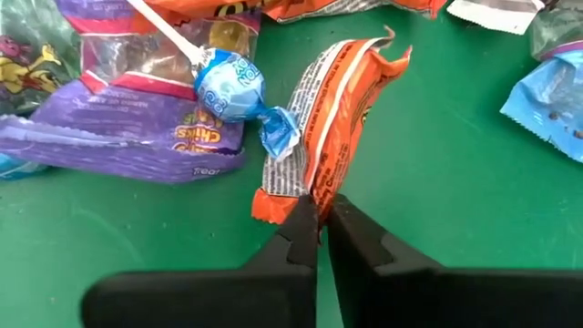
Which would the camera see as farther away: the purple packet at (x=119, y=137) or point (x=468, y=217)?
point (x=468, y=217)
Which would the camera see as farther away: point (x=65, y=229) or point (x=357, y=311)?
point (x=65, y=229)
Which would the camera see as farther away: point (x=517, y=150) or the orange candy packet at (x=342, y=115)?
point (x=517, y=150)
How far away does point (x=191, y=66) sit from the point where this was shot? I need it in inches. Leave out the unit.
3.7
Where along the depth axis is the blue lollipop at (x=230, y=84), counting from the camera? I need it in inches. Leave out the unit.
3.7
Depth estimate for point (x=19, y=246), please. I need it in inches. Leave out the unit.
4.3
